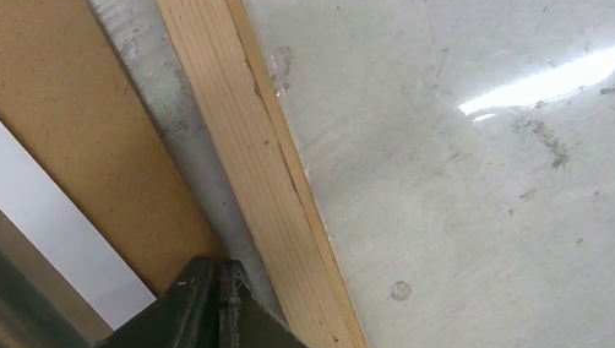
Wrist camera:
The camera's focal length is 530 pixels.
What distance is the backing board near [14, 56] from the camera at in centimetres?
12.5 centimeters

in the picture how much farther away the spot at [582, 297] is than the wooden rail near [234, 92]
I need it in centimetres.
4.9 centimeters

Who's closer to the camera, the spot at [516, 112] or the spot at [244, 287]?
The spot at [244, 287]

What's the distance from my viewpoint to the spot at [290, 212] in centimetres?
14.7 centimeters

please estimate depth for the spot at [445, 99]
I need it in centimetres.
15.6 centimeters

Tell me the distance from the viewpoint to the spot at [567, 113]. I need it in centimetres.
16.5 centimeters

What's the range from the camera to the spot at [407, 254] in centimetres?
16.6 centimeters

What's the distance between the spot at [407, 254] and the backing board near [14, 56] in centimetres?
12.3 centimeters

